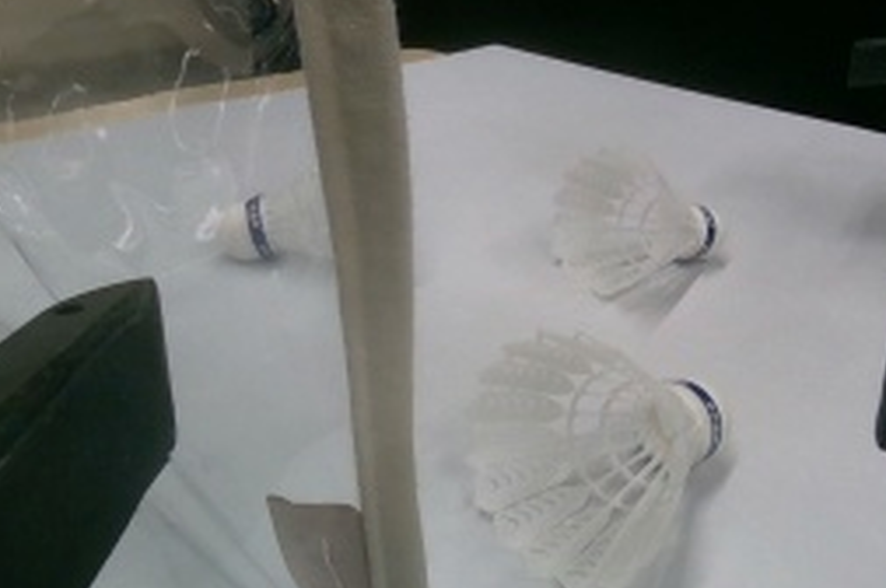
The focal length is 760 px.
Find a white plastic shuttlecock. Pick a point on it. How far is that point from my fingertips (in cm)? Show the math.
Where the fingertips would meet: at (514, 309), depth ≈ 11.4 cm
White plastic shuttlecock: at (593, 432), depth ≈ 23.9 cm
Forward = object depth - fingertip depth = 23.9 - 11.4 = 12.5 cm
Right of the fingertips ≈ 3.6 cm
Down from the fingertips ≈ 4.7 cm
Total distance = sqrt(forward^2 + right^2 + down^2) = sqrt(12.5^2 + 3.6^2 + 4.7^2) = 13.8 cm
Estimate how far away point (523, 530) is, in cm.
20.8
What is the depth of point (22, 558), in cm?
6.0
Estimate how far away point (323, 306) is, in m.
0.304
